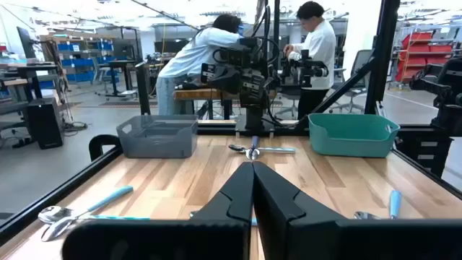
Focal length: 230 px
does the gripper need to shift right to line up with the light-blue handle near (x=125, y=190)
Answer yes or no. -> No.
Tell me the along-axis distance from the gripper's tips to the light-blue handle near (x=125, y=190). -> Approximately 0.290 meters.
